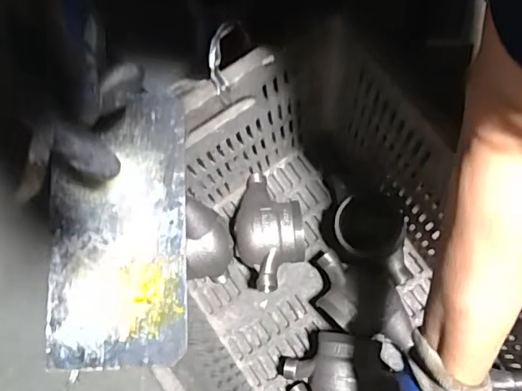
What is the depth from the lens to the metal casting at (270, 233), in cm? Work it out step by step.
Edges: (254, 173), (275, 290)
Physical size across the line of sight ~ 15.1 cm
Apparent size = sqrt((275 - 254)**2 + (290 - 173)**2) = 119 px
Focal length ~ 520 px
Distance = focal length * physical size / apparent size = 520 * 15.1 / 119 = 66.0 cm
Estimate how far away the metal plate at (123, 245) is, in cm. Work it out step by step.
Edges: (145, 87), (145, 367)
Physical size across the line of sight ~ 24.0 cm
Apparent size = 367 - 87 = 280 px
Distance = focal length * physical size / apparent size = 520 * 24.0 / 280 = 44.6 cm
